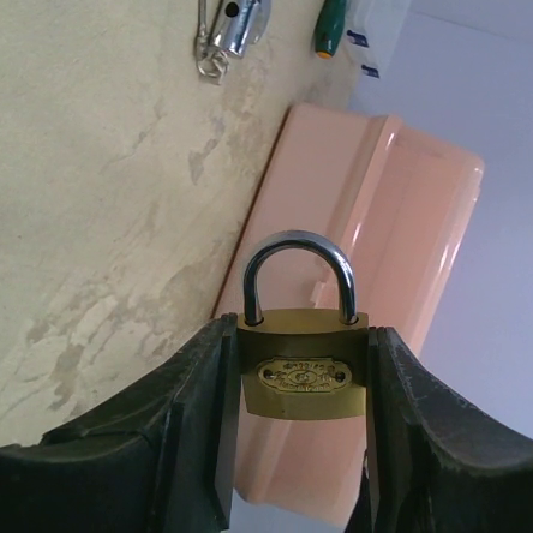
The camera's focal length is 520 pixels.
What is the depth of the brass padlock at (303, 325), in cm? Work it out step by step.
Actual size ~ 3.4 cm
Edge pixels: (239, 323), (366, 327)
Size in pixels = sqrt((366 - 239)**2 + (327 - 323)**2) = 127 px
Distance from the camera = focal length * actual size / size in pixels = 520 * 3.4 / 127 = 13.9 cm
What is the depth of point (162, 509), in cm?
6.9
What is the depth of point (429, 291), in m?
0.508
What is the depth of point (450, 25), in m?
0.845
